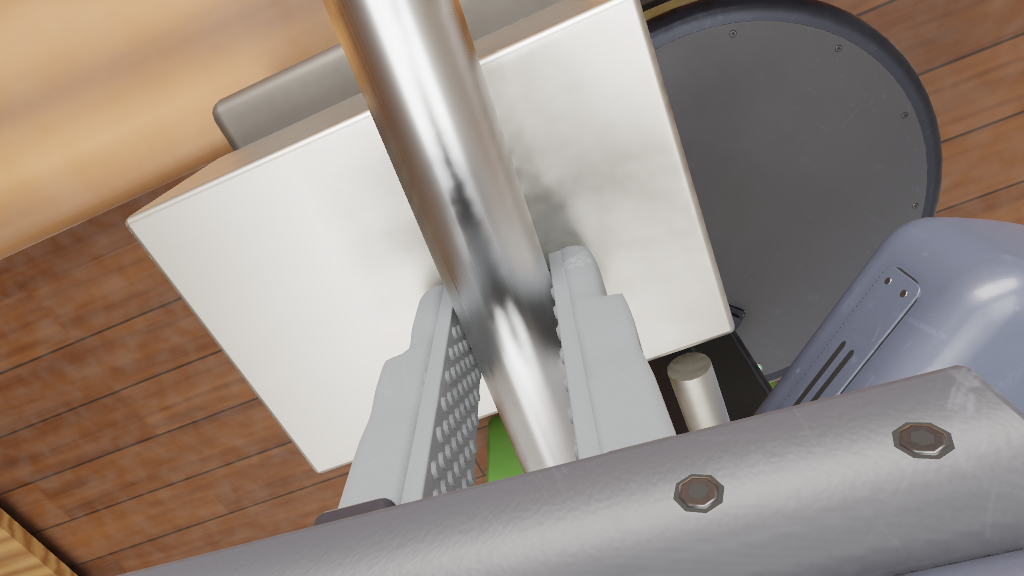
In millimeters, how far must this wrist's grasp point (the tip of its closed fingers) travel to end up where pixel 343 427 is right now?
65

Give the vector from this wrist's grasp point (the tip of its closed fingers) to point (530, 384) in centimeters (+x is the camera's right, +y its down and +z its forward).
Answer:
(0.4, 1.9, -1.7)

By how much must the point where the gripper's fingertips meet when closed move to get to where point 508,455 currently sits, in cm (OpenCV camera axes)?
(-0.7, 32.2, 102.0)

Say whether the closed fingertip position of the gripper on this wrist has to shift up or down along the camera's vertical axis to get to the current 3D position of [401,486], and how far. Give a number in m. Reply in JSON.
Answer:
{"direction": "down", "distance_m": 0.027}

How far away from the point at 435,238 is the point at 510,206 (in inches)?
0.66

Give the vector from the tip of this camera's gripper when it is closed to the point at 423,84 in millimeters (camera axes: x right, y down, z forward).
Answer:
(-16, -40, -47)

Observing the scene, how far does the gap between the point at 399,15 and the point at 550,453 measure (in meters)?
0.103

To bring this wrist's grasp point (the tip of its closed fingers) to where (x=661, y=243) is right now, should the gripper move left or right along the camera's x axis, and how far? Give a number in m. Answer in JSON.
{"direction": "right", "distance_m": 0.036}

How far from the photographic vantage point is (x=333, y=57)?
18.1cm

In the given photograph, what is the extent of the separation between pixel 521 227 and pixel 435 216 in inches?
0.71

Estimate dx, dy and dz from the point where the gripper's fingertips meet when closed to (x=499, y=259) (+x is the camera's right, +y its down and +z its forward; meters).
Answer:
(-0.003, -0.009, -0.031)

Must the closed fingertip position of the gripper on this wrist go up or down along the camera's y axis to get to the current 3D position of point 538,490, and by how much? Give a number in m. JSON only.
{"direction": "down", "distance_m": 0.019}

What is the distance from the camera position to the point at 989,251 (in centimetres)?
26.3

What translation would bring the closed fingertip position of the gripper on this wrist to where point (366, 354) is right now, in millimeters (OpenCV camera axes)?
(-40, 15, 7)

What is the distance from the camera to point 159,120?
24.2 centimetres

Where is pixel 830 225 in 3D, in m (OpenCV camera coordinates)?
(0.437, -0.086, 0.831)

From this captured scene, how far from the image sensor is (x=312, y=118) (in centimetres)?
17.5

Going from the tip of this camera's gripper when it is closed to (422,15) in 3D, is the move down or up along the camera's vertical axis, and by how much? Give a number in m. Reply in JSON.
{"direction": "up", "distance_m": 0.050}

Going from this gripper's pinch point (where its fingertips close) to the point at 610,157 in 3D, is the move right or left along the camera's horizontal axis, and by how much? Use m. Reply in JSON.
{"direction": "right", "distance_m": 0.022}

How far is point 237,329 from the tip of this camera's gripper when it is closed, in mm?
73
